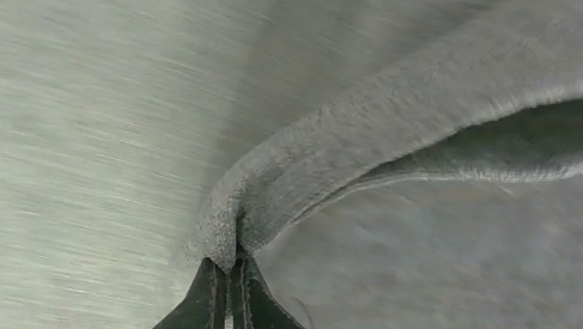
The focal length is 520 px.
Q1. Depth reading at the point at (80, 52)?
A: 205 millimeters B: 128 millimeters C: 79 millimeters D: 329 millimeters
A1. A

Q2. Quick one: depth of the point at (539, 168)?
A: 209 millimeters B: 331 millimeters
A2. B

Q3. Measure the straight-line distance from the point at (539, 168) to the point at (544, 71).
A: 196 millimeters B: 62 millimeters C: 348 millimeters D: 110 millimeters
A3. B

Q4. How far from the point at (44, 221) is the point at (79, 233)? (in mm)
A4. 16 millimeters

